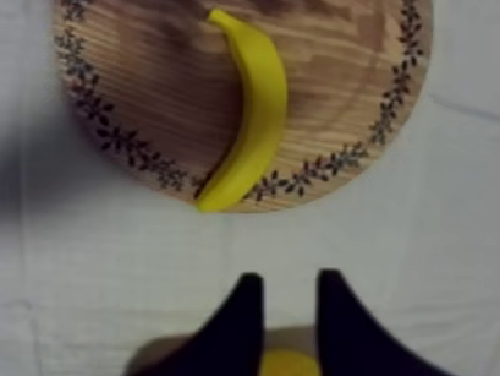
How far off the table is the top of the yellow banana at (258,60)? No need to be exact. about 4 centimetres
